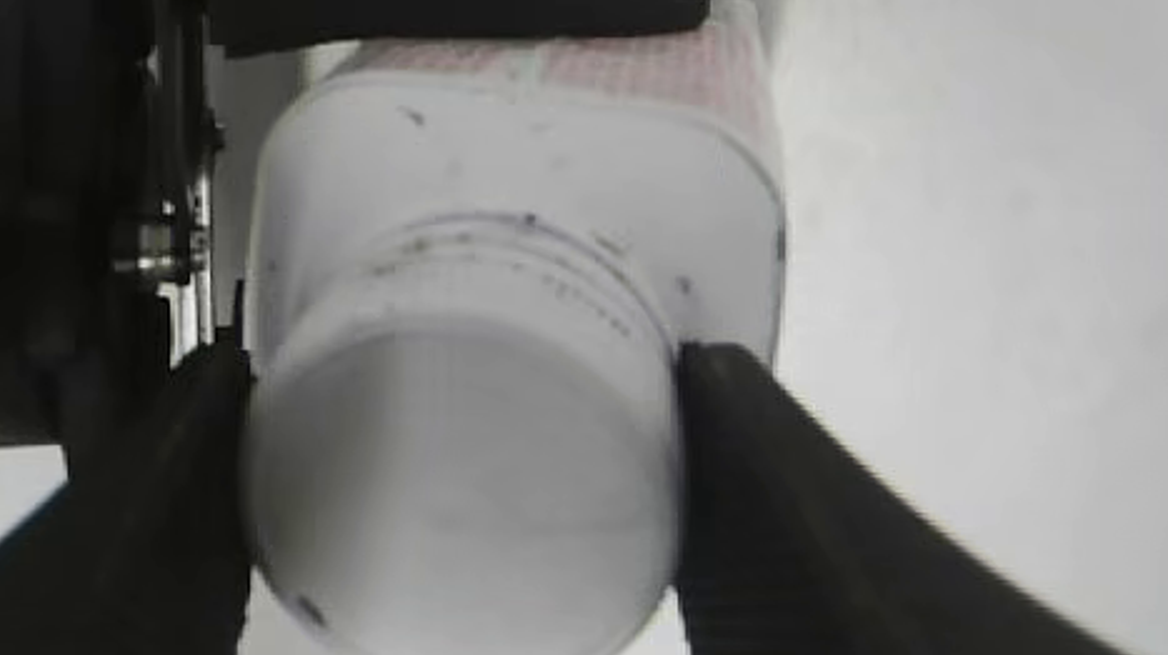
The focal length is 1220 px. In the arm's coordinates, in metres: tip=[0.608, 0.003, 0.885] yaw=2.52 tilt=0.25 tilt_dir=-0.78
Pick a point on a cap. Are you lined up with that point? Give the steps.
Cap: pixel (461, 501)
Where the gripper would land: (469, 436)
Offset right in the image ≈ 0.004 m
Offset up in the image ≈ 0.008 m (measured in the arm's xy plane; from this camera angle, the point appears below the landing spot)
Image right, in the arm's axes = (cos(yaw), sin(yaw)) = (cos(2.52), sin(2.52)) = (-0.813, 0.582)
Image up, in the arm's axes = (-sin(yaw), cos(yaw)) = (-0.582, -0.813)
Move = offset right × image right + offset up × image up = 0.004 × (-0.813, 0.582) + 0.008 × (-0.582, -0.813) = (-0.008, -0.004) m
Target = tip + move = (0.608, 0.003) + (-0.008, -0.004) = (0.600, -0.001) m
Length of the move = √((-0.008)² + (-0.004)²) = 0.009 m
Lined up (within 0.02 m)? 0.009 < 0.02, so yes
